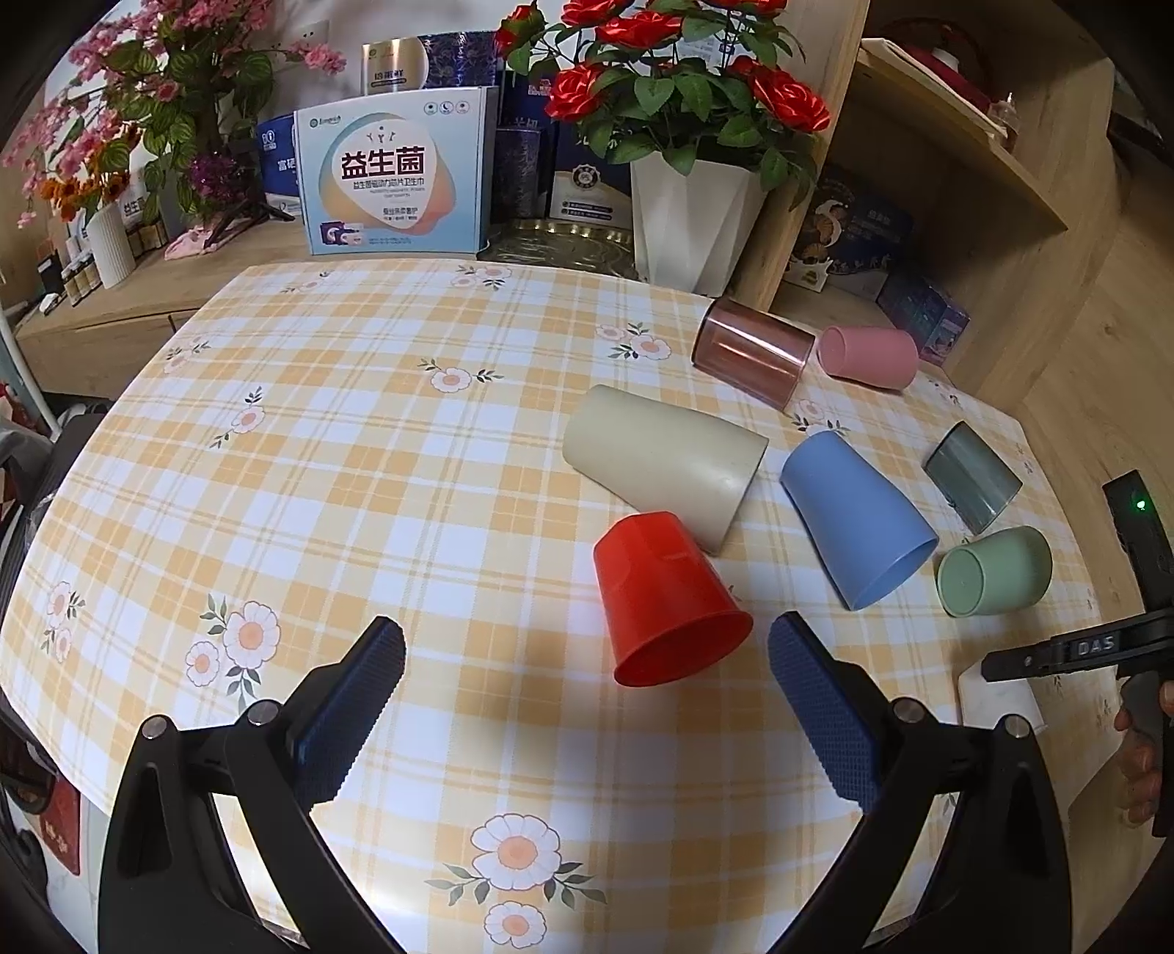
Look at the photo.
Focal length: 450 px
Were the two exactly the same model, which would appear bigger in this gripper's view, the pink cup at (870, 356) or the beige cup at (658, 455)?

the beige cup

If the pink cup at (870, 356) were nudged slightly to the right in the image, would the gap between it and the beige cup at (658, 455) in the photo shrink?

no

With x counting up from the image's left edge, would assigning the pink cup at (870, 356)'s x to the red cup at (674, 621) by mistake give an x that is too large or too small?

too large

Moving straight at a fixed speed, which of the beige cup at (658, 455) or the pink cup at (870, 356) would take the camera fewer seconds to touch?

the beige cup

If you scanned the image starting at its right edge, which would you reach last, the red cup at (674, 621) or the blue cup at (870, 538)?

the red cup

